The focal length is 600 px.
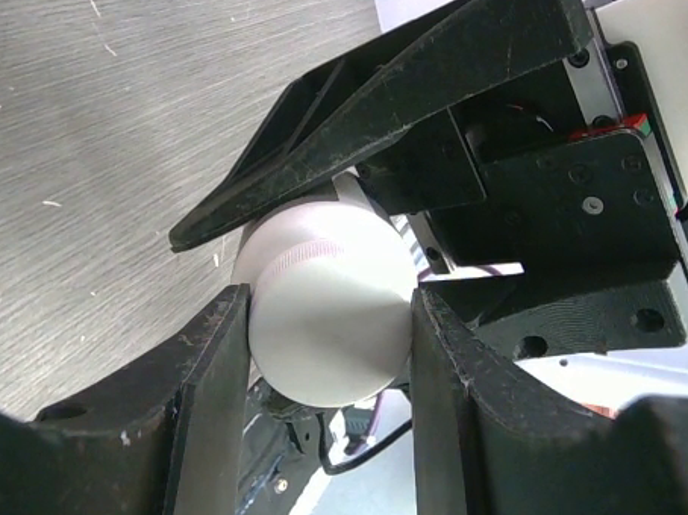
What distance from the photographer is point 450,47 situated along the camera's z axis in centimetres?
14.3

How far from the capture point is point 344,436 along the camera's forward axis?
1.760 feet

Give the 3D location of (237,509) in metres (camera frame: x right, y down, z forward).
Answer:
(-0.071, 0.167, 0.399)

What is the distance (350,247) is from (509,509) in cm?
8.4

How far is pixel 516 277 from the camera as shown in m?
0.190

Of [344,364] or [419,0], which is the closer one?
[344,364]

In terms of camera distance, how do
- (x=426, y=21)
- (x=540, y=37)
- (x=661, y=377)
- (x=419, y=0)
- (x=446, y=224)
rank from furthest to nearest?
(x=419, y=0) → (x=661, y=377) → (x=446, y=224) → (x=426, y=21) → (x=540, y=37)

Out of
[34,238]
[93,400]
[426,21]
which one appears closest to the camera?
[93,400]

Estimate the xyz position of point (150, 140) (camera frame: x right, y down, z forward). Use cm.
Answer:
(-11.4, -6.9, 34.6)

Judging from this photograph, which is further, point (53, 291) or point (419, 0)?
point (419, 0)

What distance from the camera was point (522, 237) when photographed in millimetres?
186

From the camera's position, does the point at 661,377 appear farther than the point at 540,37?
Yes

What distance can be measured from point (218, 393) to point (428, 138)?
11.5 centimetres

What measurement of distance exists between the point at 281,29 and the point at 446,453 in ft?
1.448

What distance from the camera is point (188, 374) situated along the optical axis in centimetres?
9.0

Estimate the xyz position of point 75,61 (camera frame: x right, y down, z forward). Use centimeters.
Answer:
(-14.0, -10.2, 30.1)

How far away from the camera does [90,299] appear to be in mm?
308

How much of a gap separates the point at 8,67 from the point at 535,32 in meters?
0.245

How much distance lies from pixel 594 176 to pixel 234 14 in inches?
13.06

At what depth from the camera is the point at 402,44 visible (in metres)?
0.168

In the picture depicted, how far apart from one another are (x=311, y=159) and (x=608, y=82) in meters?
0.079

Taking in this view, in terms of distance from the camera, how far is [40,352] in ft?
0.927

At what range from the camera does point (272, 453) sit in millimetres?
439
